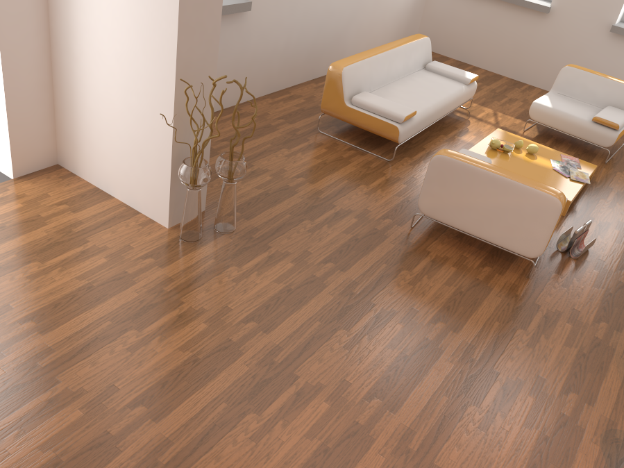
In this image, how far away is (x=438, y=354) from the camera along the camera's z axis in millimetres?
3447

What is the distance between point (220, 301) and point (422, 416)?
50.2 inches

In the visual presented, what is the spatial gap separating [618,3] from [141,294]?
6699mm

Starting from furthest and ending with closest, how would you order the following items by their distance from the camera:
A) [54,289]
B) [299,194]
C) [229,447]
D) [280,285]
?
[299,194]
[280,285]
[54,289]
[229,447]

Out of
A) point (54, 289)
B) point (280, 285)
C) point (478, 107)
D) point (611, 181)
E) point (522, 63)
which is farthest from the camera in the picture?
point (522, 63)

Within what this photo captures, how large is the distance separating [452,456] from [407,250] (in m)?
1.68

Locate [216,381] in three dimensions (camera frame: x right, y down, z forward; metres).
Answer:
(-0.46, 0.72, 3.02)

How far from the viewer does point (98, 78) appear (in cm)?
385

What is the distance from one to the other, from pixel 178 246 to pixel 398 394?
1654 mm

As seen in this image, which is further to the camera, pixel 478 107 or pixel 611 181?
pixel 478 107

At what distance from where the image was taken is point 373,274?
13.1 feet

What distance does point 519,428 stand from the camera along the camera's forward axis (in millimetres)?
3089

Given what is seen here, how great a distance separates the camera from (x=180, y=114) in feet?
11.9

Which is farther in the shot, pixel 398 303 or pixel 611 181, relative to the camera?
pixel 611 181

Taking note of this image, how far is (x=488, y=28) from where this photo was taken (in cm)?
819

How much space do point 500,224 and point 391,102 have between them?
1.83m

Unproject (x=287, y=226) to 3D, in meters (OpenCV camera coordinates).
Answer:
(-0.17, -0.05, 4.29)

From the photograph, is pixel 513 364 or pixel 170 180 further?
pixel 170 180

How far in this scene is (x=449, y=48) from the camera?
8.60 m

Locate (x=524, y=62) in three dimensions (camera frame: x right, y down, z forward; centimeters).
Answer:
(282, -227, 811)

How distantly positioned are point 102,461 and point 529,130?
5.64 metres

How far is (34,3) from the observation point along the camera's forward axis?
12.4 ft

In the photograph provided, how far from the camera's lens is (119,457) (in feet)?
8.52
